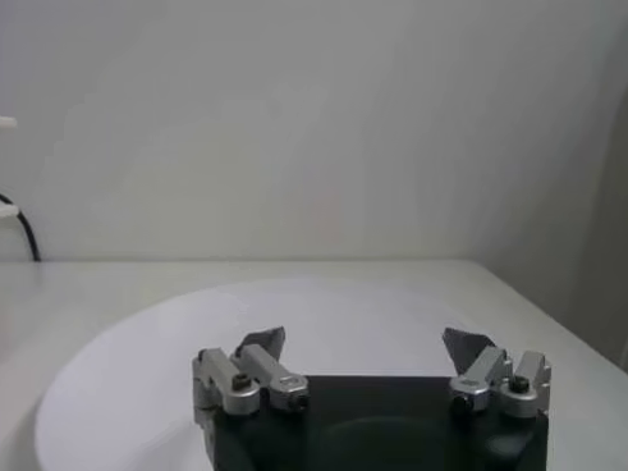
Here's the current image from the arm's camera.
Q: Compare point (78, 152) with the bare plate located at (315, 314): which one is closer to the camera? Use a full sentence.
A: Of point (78, 152) and the bare plate located at (315, 314), the one in front from the camera's view is the bare plate located at (315, 314).
